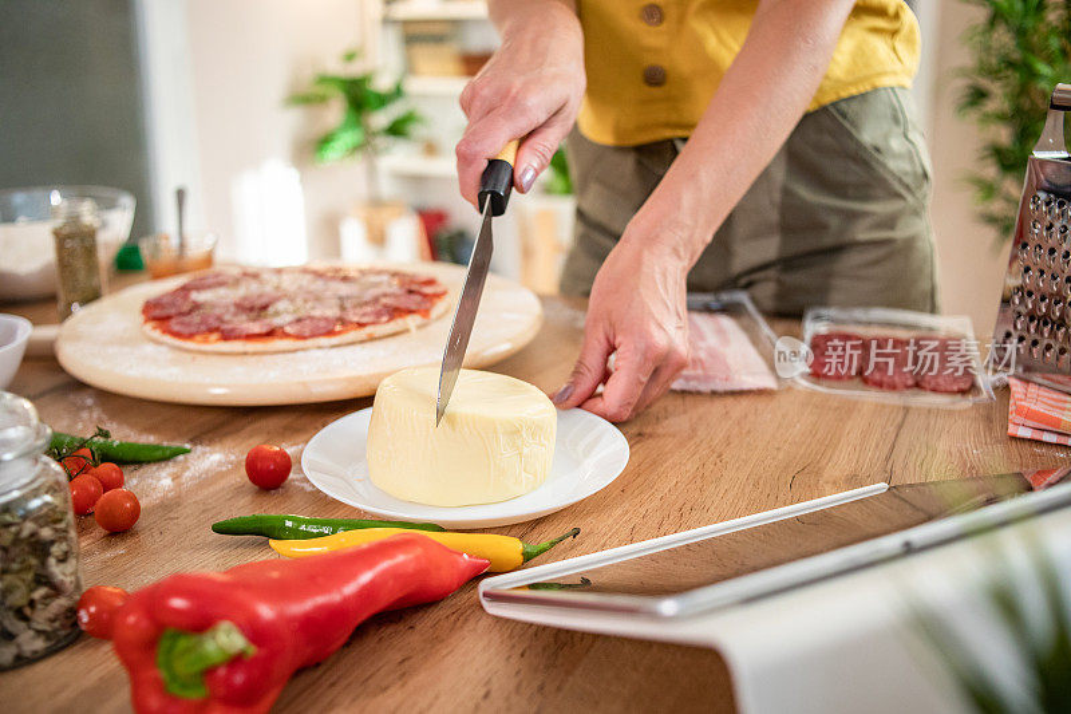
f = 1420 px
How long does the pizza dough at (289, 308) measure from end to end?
26.2 cm
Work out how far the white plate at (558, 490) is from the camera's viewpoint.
85.6 cm
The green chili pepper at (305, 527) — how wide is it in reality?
1.2 cm
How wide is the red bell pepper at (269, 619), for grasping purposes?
5.8 cm
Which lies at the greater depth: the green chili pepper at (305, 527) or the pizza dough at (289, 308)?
the pizza dough
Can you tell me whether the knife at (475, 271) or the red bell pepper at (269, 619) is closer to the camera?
the red bell pepper
